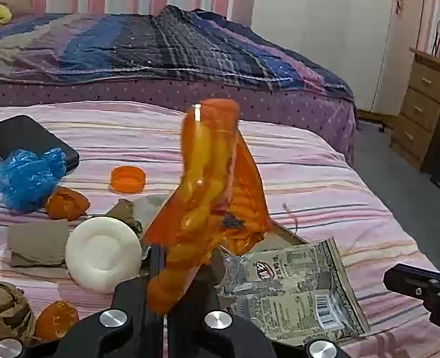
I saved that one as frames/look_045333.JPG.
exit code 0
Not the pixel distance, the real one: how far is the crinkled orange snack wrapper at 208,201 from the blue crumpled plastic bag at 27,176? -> 10.2 inches
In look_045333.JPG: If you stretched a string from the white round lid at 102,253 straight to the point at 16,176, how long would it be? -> 4.5 inches
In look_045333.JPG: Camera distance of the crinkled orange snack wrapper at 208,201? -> 2.9 inches
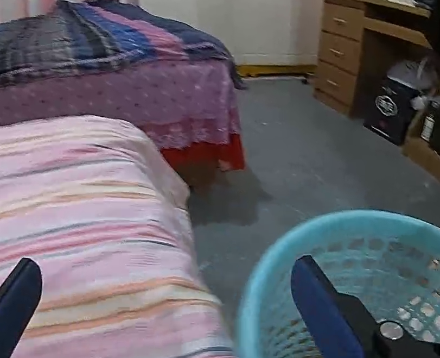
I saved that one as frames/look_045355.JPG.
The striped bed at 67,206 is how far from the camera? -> 10.5 inches
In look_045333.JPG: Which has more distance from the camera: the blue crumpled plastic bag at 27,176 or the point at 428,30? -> the point at 428,30
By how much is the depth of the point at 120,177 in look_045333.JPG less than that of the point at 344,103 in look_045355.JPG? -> 60.6 inches
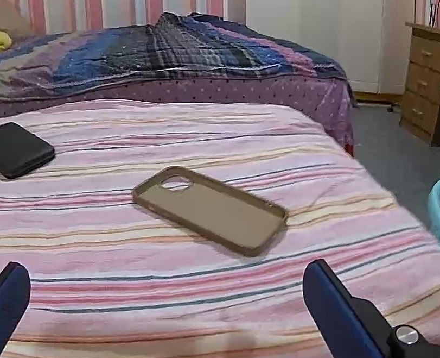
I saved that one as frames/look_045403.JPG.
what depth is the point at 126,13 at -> 99.3 inches
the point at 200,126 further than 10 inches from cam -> yes
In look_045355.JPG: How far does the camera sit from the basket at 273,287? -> 8.6 inches
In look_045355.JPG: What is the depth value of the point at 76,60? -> 30.5 inches
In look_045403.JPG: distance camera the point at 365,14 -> 88.9 inches
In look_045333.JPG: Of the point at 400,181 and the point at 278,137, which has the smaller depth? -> the point at 278,137
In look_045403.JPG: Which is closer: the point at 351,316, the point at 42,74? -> the point at 351,316
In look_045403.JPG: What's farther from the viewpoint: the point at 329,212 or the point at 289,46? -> the point at 289,46
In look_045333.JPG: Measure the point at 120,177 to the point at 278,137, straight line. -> 10.7 inches
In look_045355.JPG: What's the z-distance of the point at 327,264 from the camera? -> 11.6 inches
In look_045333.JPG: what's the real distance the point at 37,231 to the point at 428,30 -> 124.2 inches
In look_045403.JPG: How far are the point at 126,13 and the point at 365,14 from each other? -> 78.0 inches
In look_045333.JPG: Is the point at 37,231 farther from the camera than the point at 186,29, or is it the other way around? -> the point at 186,29
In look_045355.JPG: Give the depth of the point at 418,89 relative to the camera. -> 60.1 inches
